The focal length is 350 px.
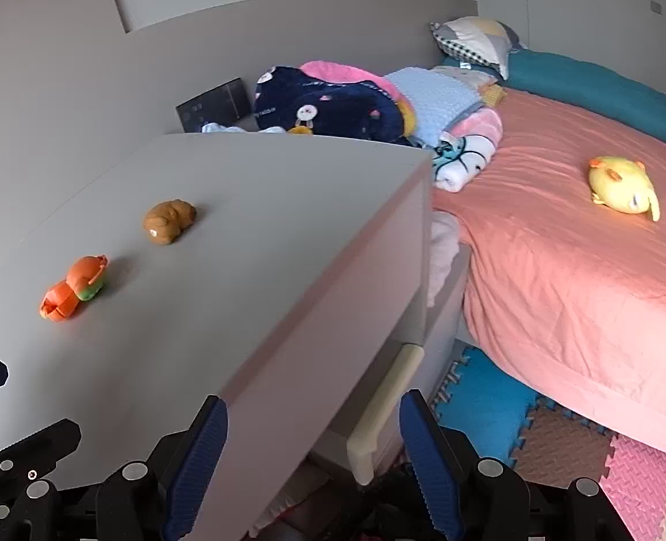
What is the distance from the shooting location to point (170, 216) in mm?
267

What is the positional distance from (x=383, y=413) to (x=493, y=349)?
46.6cm

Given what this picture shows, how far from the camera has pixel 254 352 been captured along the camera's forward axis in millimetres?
186

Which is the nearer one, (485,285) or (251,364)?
(251,364)

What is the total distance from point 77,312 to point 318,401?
0.218 m

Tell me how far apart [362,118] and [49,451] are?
22.76 inches

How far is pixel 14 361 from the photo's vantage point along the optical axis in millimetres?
205

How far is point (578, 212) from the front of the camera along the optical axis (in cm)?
67.5

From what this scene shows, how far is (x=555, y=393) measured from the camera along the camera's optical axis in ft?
2.432

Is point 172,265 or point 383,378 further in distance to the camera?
point 383,378

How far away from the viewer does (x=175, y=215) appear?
0.271m

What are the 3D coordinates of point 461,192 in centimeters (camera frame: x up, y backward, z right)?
(17.9, -74.5, 28.6)

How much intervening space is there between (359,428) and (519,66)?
5.726 feet

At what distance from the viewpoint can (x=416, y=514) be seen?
627mm

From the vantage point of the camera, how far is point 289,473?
0.919ft

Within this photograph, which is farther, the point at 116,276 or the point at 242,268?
the point at 116,276

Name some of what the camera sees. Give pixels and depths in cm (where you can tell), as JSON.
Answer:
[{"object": "yellow plush", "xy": [624, 190]}, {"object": "pink bed", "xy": [601, 300], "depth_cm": 55.4}]

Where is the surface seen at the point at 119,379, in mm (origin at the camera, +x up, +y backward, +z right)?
(-64, -181, -131)
